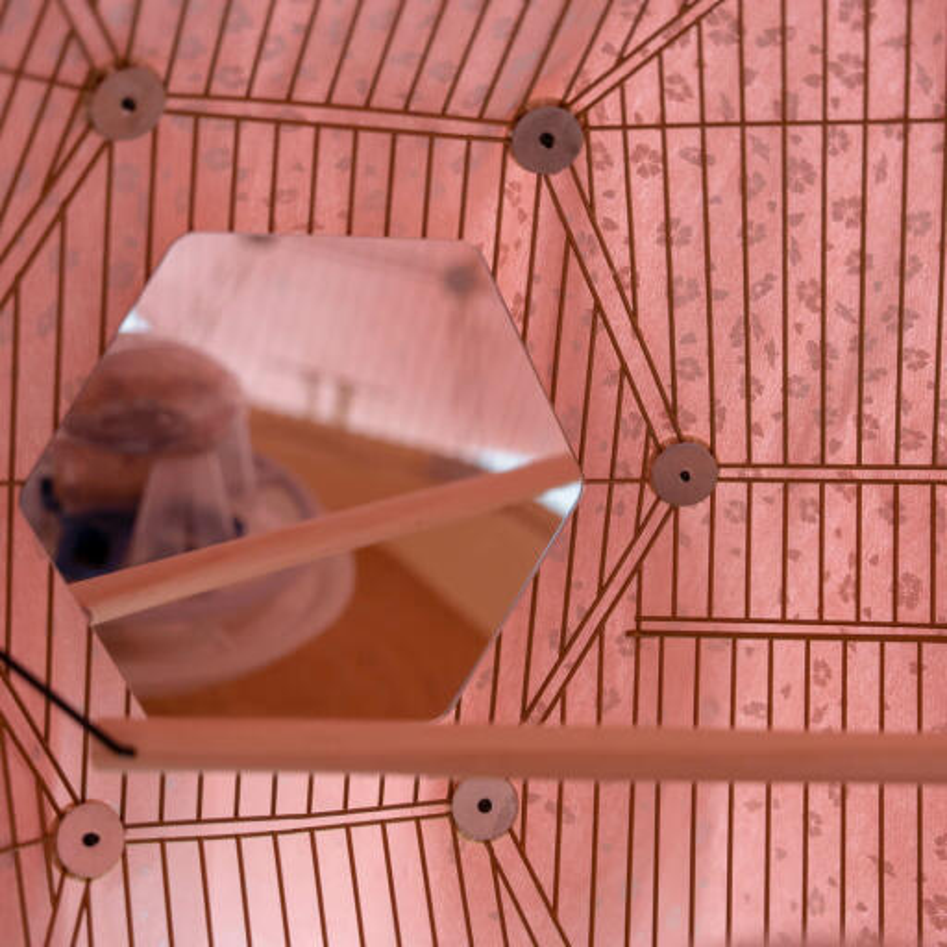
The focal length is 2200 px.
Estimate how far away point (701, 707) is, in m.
0.562
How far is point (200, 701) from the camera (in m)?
0.587
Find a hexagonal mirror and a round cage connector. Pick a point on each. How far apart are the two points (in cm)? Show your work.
Hexagonal mirror: pixel (306, 478), depth ≈ 61.7 cm
Round cage connector: pixel (89, 840), depth ≈ 53.2 cm
Offset in the image plane ≈ 9.9 cm
Depth offset = 61.7 - 53.2 = 8.5 cm
Total distance = sqrt(offset in the image plane^2 + depth offset^2) = sqrt(9.9^2 + 8.5^2) = 13.0 cm
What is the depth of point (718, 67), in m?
0.536
